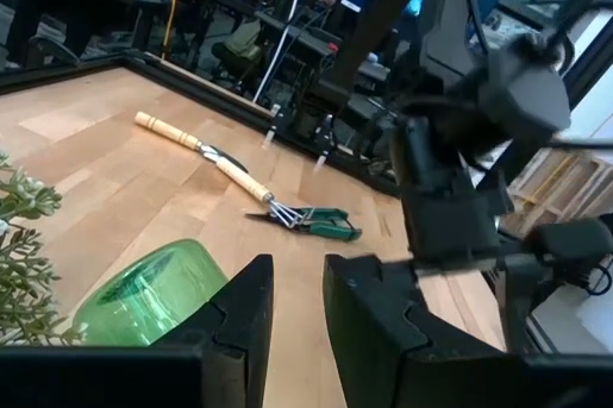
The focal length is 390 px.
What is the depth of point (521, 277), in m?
0.28
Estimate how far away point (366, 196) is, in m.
0.70
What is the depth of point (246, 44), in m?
3.29
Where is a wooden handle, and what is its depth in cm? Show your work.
Pixel: (147, 121)
Edges: (136, 115), (199, 146)
Span in pixels = √((199 − 136)² + (146 − 115)²) = 70 px
True span ≈ 10.0 cm
Distance from the camera = focal length × true span ÷ span in pixels = 390 × 10.0 ÷ 70 = 55.7 cm
